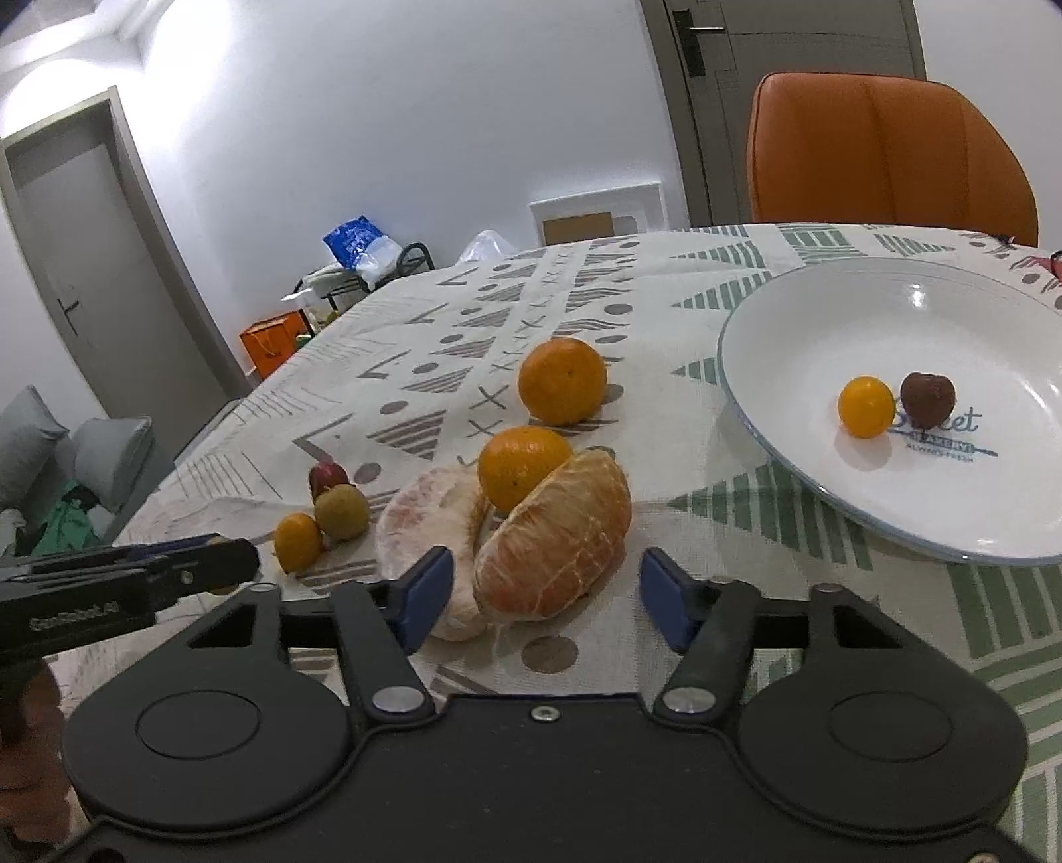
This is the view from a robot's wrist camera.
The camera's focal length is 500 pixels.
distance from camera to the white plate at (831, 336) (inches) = 8.5
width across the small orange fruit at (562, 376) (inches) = 1.6
